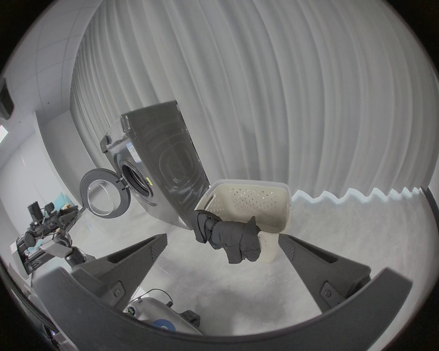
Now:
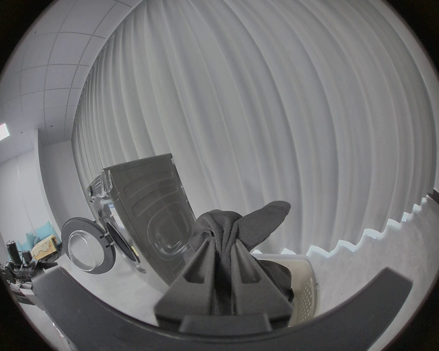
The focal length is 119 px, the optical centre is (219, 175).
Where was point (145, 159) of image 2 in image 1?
[152, 106]
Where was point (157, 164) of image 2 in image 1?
[165, 109]
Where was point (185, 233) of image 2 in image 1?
[189, 169]
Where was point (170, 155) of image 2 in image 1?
[175, 101]
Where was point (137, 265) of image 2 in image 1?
[150, 201]
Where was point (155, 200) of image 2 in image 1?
[164, 139]
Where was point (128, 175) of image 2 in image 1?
[141, 119]
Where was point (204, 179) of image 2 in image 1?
[206, 122]
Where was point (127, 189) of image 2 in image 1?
[141, 130]
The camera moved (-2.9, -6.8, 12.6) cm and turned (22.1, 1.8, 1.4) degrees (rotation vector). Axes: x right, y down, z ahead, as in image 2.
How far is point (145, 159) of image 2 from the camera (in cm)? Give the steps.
In image 1: (152, 106)
Lens distortion: too large to triangulate
Estimated depth ≈ 50.8 cm
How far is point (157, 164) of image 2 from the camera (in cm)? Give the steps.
In image 1: (165, 109)
Lens distortion: too large to triangulate
Estimated depth ≈ 57.2 cm
